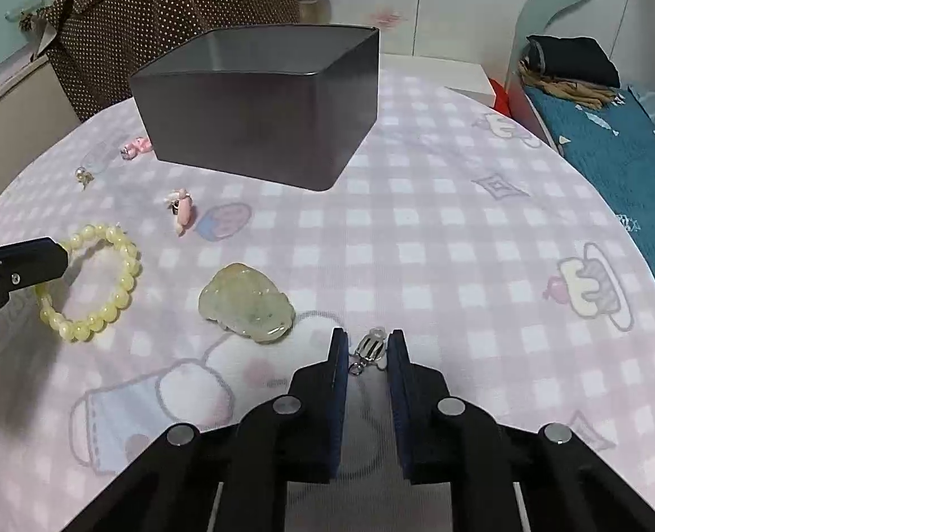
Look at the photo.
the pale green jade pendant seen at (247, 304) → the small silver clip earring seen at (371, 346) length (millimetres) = 52
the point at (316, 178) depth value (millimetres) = 182
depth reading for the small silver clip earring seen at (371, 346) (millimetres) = 132
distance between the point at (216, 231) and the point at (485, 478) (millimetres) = 163
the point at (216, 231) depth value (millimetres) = 177
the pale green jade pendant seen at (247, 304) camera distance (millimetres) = 139
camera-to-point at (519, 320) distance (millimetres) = 131
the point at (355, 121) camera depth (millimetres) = 193
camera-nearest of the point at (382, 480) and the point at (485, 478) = point at (485, 478)
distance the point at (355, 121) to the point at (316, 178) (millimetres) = 46
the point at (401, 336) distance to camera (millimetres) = 116
